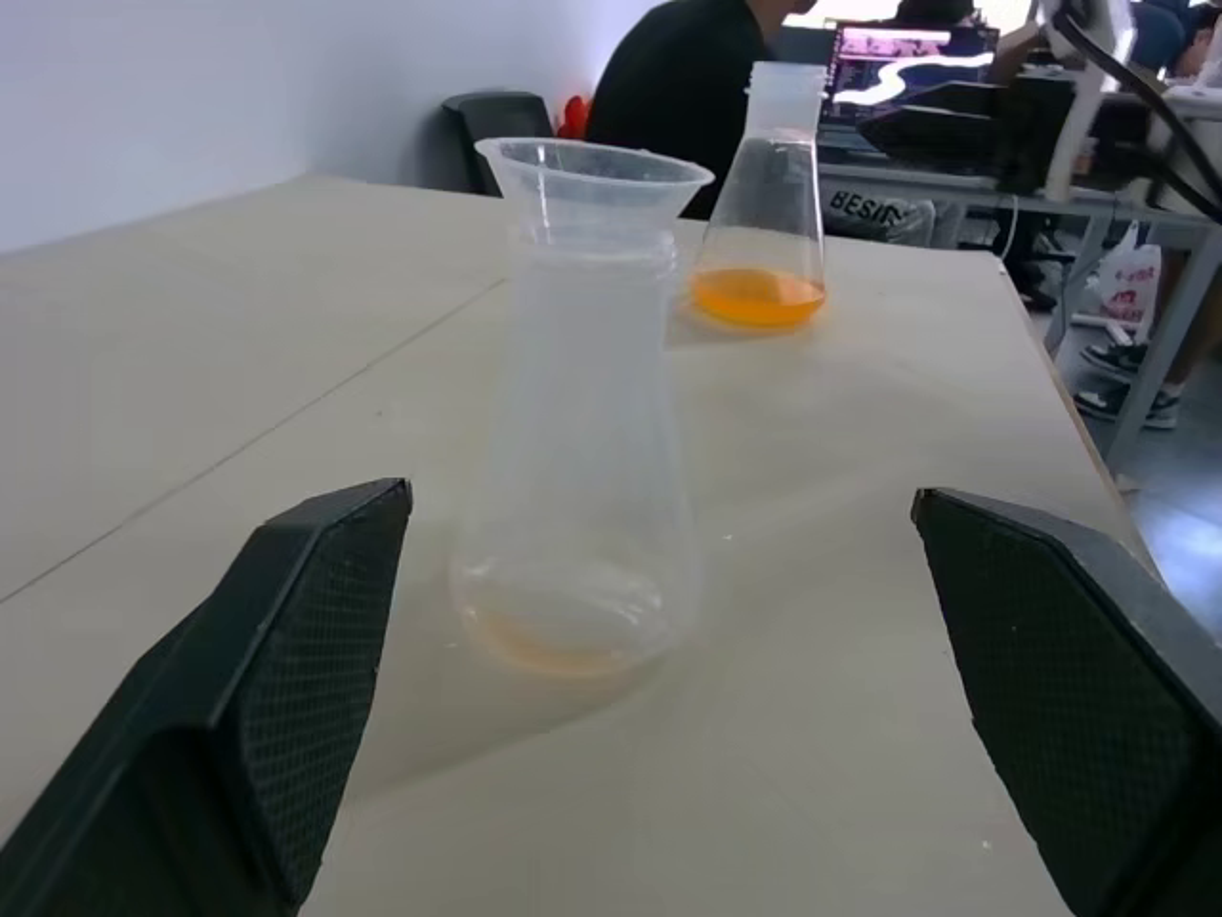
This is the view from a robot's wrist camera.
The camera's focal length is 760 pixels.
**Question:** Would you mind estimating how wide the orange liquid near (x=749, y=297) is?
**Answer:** 3.8 centimetres

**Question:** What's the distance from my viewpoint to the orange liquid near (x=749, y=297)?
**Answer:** 49.0 centimetres

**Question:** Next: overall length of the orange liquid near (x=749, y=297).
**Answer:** 8.7 centimetres

